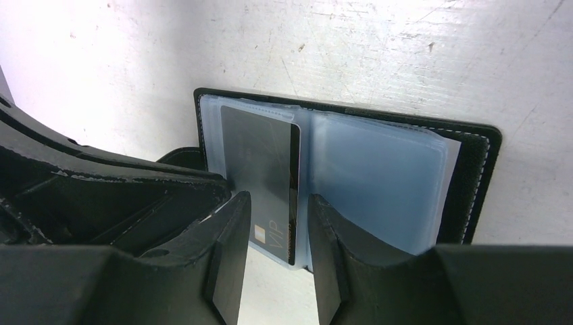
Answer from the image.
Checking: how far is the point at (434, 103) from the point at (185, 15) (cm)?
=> About 14.1 cm.
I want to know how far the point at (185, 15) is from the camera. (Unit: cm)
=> About 16.7 cm from the camera.
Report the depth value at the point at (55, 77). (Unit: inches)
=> The point at (55, 77) sits about 11.9 in away.
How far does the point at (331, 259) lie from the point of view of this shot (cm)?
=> 7.7 cm, roughly.
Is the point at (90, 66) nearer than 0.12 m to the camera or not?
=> no
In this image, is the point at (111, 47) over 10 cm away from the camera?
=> yes
